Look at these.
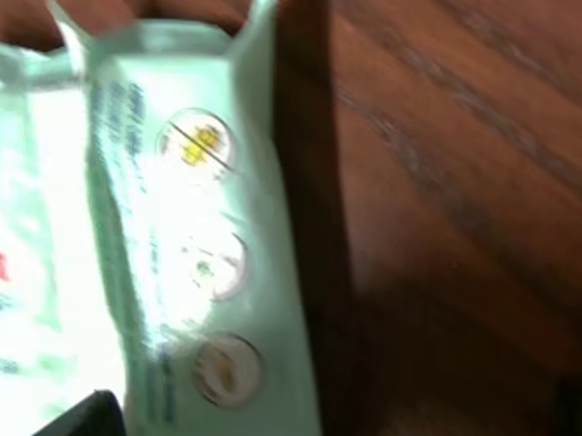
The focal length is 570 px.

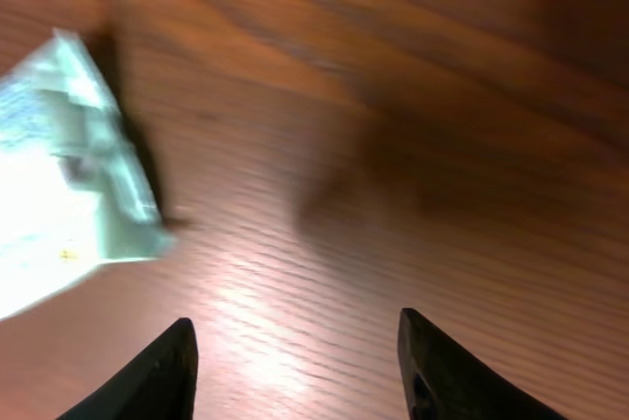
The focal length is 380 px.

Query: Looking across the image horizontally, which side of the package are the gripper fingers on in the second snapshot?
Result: right
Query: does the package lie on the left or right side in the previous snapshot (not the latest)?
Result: left
